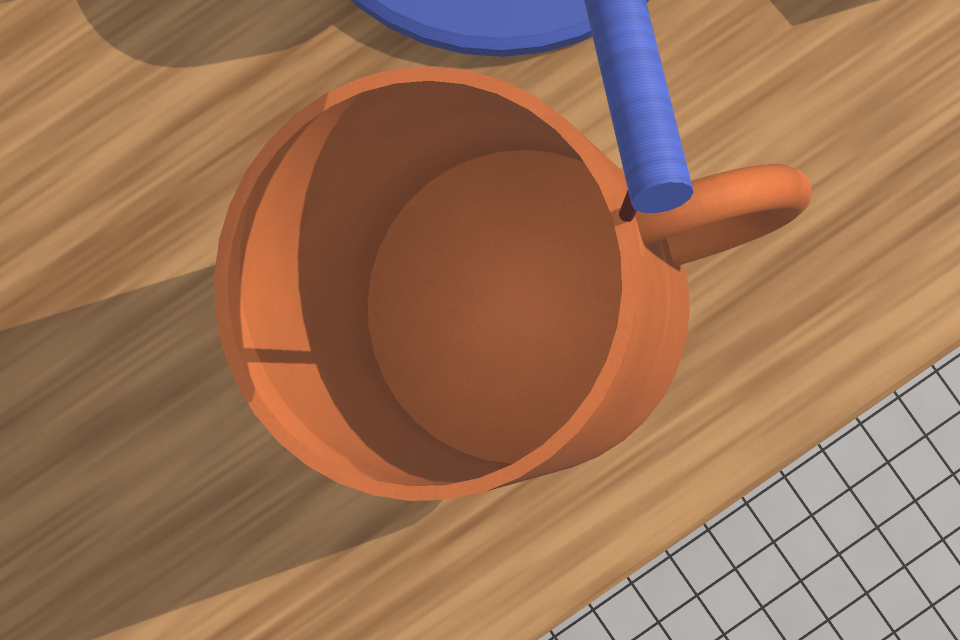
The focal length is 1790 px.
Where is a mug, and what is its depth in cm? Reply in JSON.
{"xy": [460, 284], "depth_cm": 47.7}
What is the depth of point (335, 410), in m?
0.418
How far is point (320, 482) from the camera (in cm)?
52.8
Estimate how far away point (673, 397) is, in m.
0.528
